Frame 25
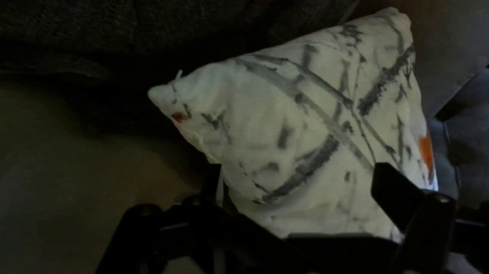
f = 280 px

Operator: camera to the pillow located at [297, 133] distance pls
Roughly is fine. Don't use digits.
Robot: Twenty-eight centimetres.
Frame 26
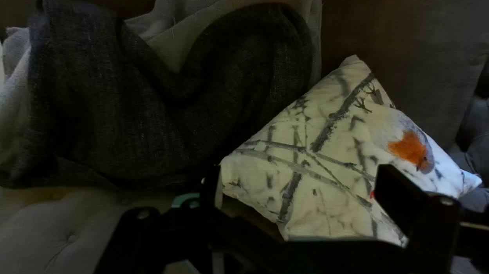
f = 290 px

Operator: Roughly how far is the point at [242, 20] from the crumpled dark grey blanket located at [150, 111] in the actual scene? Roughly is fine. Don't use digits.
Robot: Twenty-seven centimetres.
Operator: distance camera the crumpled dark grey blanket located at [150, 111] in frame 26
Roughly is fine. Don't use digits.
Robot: Fifty-nine centimetres.
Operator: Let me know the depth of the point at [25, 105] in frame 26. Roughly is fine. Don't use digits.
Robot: Fifty-six centimetres.
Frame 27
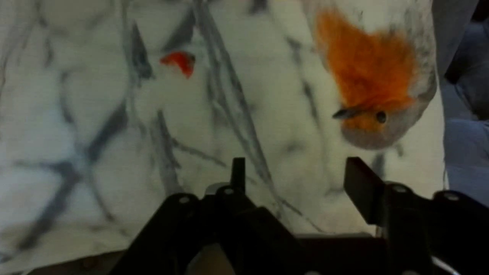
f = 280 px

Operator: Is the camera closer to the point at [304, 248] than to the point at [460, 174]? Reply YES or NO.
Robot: YES.
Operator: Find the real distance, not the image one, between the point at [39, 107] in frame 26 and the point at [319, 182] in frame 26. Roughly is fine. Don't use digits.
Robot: Fifty-five centimetres.
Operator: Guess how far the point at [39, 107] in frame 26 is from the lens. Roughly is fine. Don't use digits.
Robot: Fifty-six centimetres.
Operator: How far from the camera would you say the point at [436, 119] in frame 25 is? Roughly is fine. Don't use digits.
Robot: Seventy-four centimetres.
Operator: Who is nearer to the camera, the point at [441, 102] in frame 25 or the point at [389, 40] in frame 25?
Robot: The point at [389, 40] in frame 25.
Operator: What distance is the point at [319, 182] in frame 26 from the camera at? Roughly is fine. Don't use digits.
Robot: Fifty centimetres.
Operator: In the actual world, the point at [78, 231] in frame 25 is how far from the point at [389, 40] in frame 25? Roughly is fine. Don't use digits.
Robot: Forty-three centimetres.
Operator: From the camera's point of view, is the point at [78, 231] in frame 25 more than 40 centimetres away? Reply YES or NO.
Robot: NO.
